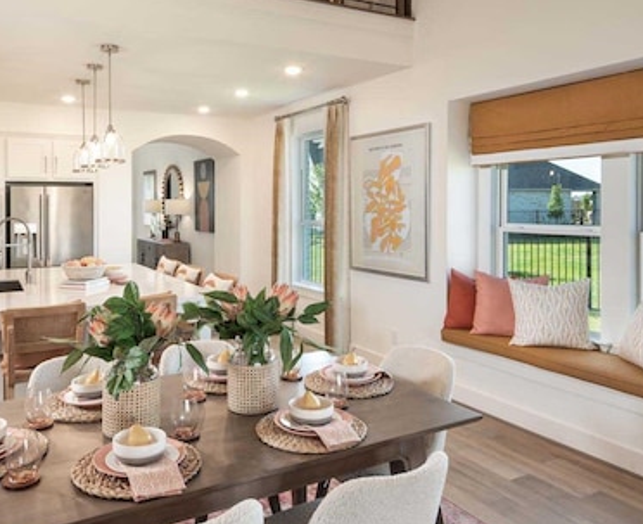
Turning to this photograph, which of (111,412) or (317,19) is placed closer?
(111,412)

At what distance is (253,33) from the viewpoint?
4.32 meters

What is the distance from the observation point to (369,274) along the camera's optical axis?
5.78 m

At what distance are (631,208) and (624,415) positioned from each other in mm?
1264

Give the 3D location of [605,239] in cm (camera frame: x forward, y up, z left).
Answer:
(420, 12, -177)

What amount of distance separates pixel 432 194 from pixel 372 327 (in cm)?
136

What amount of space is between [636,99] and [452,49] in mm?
1421

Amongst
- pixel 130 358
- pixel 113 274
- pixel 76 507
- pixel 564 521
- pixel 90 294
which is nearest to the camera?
pixel 76 507

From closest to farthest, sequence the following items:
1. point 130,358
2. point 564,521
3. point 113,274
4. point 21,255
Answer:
1. point 130,358
2. point 564,521
3. point 113,274
4. point 21,255

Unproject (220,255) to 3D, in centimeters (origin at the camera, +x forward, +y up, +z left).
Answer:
(805, 8, 131)

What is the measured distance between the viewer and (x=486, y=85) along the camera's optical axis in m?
4.58

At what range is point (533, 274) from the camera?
189 inches

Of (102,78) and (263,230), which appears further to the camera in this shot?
(263,230)

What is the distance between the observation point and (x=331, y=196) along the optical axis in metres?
5.96

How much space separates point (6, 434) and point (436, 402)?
140 centimetres

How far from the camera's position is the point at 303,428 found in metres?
1.83

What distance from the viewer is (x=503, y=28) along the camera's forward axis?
4474mm

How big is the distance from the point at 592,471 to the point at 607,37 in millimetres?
2430

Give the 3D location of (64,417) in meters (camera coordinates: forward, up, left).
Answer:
(1.87, -0.48, 0.80)

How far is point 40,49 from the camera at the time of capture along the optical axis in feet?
14.0

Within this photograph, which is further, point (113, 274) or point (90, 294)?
point (113, 274)

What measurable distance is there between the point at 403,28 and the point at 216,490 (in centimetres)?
440

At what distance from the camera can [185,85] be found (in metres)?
5.59
